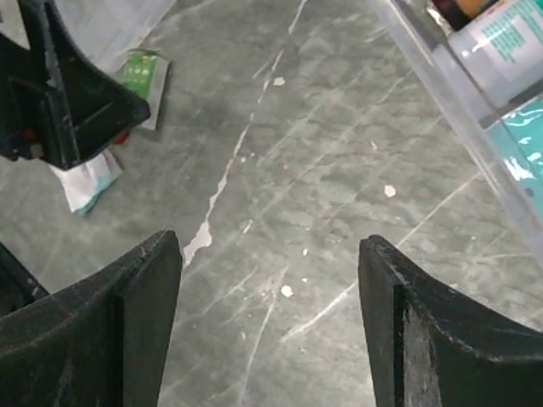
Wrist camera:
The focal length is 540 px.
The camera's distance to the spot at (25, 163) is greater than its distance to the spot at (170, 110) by 103 millimetres.
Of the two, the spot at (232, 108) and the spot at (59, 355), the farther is the spot at (232, 108).
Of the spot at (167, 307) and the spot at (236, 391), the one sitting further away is the spot at (236, 391).
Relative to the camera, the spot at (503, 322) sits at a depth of 83 millimetres.
